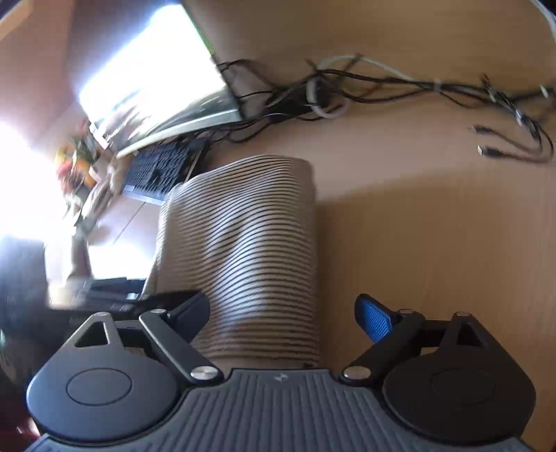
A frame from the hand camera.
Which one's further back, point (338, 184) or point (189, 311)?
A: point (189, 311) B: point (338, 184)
B: point (338, 184)

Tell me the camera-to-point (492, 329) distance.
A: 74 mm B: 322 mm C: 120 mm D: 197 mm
C: 120 mm

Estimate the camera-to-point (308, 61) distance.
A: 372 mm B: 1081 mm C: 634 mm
A: 372 mm

